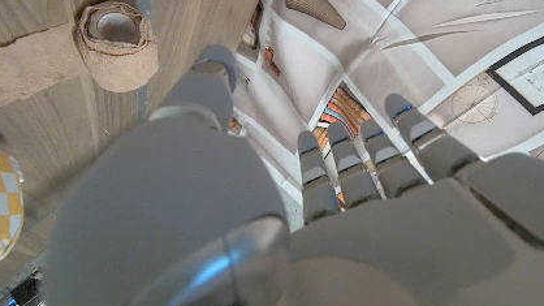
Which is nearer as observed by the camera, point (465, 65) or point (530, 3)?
point (530, 3)

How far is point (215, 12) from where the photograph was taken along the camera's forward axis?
0.492 m

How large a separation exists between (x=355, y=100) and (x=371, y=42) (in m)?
0.121

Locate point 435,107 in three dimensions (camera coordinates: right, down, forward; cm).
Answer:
(28.8, -7.3, 46.5)

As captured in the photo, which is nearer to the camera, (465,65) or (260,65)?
(465,65)

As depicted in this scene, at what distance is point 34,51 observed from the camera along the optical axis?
1.007 feet

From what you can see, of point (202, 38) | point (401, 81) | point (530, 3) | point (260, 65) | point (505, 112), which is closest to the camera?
point (530, 3)

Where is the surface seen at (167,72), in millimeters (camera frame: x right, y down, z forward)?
(-179, -133, 542)

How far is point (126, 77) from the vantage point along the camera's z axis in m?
0.343

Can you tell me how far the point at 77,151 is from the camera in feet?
1.761

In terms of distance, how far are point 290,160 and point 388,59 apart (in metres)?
0.472

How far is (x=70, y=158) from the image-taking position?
54.0cm

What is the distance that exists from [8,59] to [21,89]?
0.040 metres

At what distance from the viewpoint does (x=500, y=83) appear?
0.384 m

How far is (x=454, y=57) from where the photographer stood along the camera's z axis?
0.406 metres

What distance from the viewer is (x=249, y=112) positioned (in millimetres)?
877

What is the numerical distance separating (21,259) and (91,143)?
1.248ft
